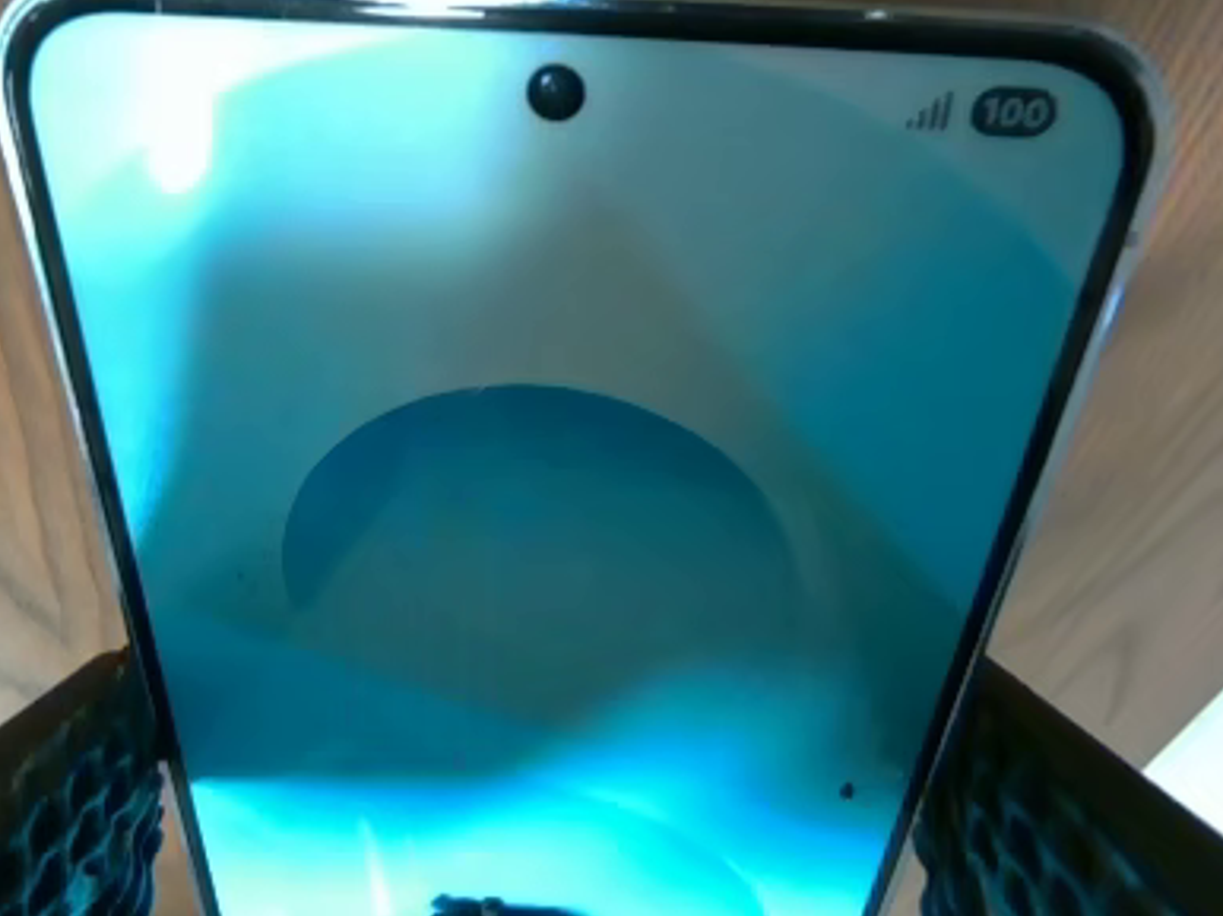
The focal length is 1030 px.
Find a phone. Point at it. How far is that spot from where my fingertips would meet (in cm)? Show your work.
Where the fingertips would meet: at (513, 724), depth ≈ 9.5 cm
Phone: at (584, 293), depth ≈ 7.0 cm
Forward = object depth − fingertip depth = 7.0 − 9.5 = -2.5 cm
Right of the fingertips ≈ 0.5 cm
Down from the fingertips ≈ -3.8 cm
Distance = √(forward² + right² + down²) = √((-2.5)² + 0.5² + (-3.8)²) = 4.6 cm
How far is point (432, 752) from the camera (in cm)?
9.3
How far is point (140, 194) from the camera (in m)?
0.068
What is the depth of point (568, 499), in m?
0.079
